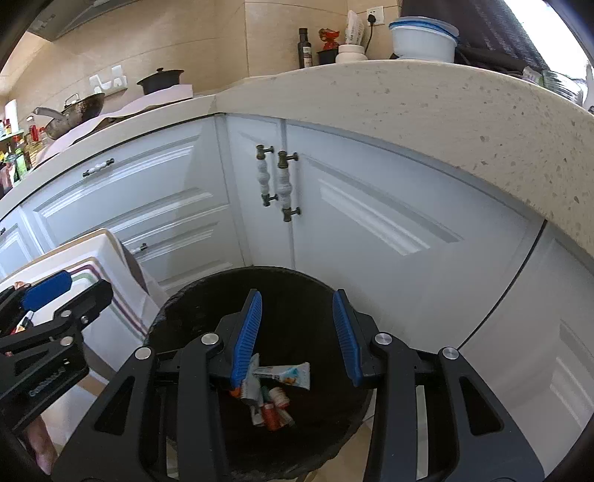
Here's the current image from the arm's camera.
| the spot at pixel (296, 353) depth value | 13in |
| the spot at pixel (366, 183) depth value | 9in |
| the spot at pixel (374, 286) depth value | 10in |
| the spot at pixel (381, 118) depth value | 5in |
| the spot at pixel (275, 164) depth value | 15in |
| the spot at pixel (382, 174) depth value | 8in |
